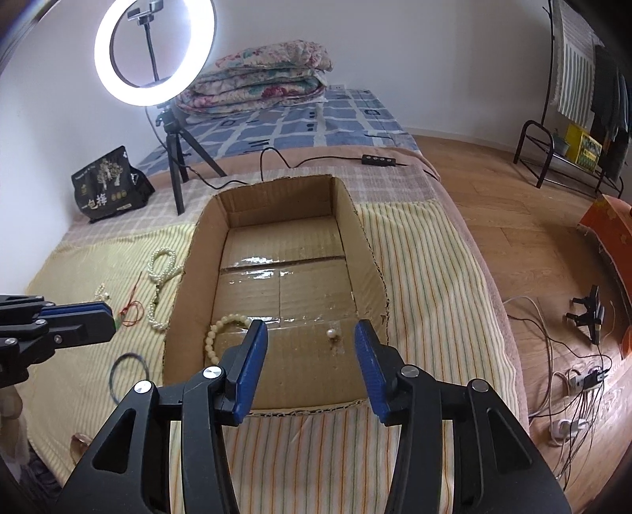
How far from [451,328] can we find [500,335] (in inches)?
2.67

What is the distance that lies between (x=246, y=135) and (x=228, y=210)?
520 millimetres

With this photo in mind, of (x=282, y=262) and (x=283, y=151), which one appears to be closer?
(x=282, y=262)

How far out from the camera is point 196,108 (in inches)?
35.05

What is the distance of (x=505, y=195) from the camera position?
2.967 ft

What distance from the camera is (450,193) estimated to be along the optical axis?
919 millimetres

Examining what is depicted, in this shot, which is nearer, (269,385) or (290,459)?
(290,459)

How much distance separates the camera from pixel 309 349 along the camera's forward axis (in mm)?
210

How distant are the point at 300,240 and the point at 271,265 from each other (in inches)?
1.96

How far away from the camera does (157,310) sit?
0.848 feet

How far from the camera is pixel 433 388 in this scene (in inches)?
2.48

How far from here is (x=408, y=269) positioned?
0.860 feet

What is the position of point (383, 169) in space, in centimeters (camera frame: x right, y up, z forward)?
(13.6, 17.4, 41.8)

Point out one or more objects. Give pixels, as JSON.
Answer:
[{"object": "dark bangle", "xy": [128, 373]}, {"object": "bracelet", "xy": [214, 333]}]

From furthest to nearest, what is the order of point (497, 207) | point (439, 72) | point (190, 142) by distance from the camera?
point (439, 72)
point (497, 207)
point (190, 142)

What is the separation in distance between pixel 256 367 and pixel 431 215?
316 mm

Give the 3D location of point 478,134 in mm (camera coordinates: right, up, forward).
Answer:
(1222, 936, 1278)

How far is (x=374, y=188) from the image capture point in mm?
382
